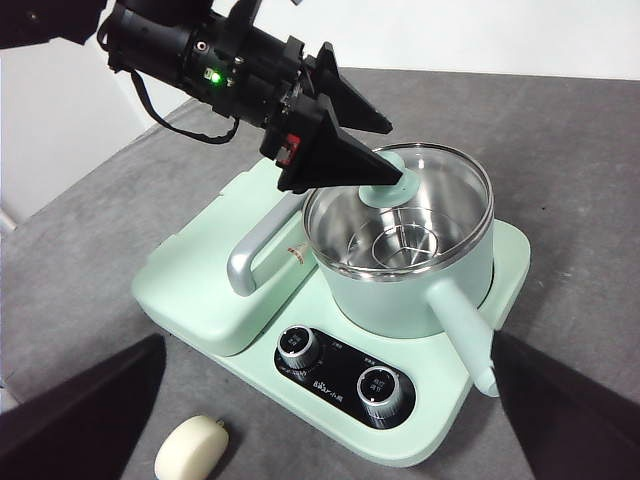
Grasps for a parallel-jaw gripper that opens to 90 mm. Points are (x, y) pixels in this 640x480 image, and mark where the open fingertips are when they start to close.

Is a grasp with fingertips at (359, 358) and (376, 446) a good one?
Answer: No

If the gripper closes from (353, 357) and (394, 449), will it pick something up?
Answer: No

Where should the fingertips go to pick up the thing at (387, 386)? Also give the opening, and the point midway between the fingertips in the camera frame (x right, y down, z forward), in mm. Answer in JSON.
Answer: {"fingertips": [[341, 378], [426, 414]], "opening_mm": 73, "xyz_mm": [41, 121, 350]}

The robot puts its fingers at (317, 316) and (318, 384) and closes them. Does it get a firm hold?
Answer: No

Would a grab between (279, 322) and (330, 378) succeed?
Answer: Yes

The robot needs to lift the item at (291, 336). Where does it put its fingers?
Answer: [[276, 339], [327, 362]]

